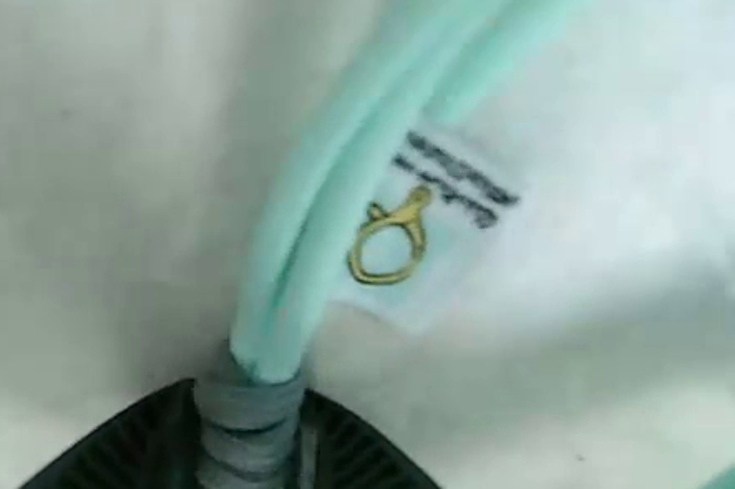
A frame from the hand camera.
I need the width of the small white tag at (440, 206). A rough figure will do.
20 mm
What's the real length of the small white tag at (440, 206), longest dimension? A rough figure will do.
31 mm
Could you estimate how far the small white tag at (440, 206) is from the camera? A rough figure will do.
120 mm
